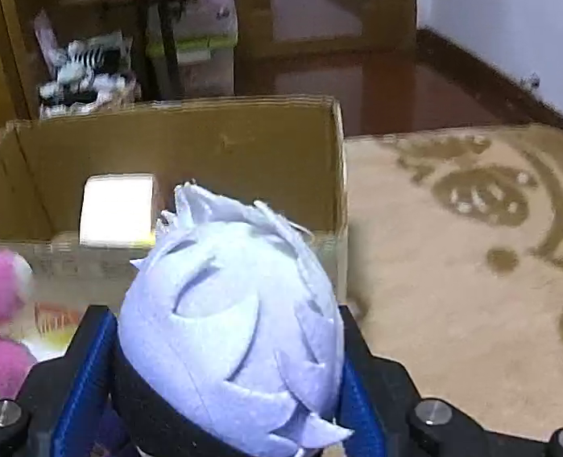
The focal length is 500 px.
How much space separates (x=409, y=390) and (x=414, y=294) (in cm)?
23.8

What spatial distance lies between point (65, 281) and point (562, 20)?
1502 mm

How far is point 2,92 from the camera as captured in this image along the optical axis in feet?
4.18

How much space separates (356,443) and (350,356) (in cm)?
1.9

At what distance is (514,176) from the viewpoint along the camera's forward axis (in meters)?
0.43

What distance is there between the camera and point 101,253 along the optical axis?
8.23 inches

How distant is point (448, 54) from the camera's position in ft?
6.19

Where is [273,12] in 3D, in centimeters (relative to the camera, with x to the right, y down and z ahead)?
(-1.8, -89.0, 192.4)

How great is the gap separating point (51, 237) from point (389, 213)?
278mm

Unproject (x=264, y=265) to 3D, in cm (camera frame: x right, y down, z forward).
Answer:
(-0.3, 0.7, 9.4)

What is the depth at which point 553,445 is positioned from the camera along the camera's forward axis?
0.07 m

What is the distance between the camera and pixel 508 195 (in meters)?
0.40

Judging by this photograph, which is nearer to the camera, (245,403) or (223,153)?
(245,403)

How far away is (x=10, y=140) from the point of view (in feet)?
1.07

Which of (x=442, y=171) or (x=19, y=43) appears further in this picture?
(x=19, y=43)

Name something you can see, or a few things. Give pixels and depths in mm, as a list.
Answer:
- white-haired doll (229, 365): 84 mm
- open cardboard box (188, 148): 335 mm

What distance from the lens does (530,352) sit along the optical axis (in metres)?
0.27

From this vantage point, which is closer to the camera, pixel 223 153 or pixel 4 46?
pixel 223 153
